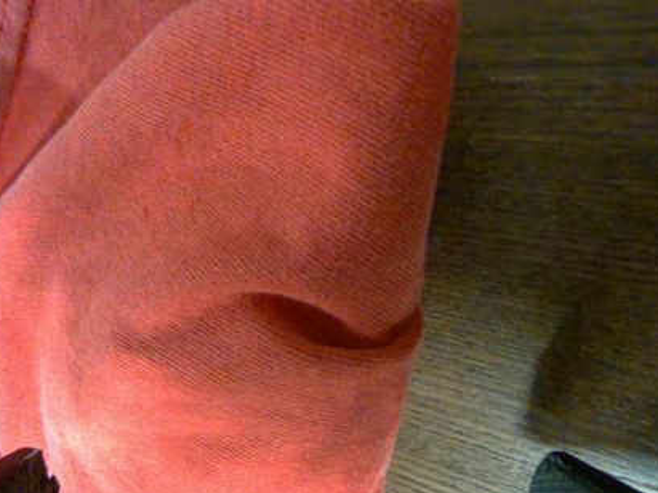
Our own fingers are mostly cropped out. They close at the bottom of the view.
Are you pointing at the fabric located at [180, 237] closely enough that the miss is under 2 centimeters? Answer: No.
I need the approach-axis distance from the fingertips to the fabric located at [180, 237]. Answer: 2.2 centimeters.
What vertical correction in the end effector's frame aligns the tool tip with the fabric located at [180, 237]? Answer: Up: 3.8 centimeters.
